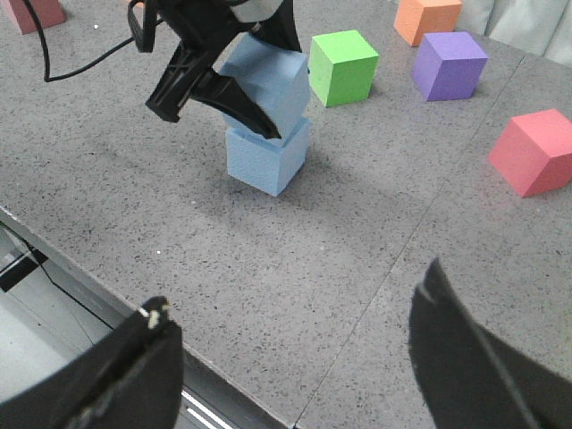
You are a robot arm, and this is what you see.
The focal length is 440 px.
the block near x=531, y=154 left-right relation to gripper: Right
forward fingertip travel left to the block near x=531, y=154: 33.8 centimeters
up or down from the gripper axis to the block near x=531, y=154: Down
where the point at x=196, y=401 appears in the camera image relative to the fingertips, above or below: Below
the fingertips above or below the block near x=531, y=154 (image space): Below
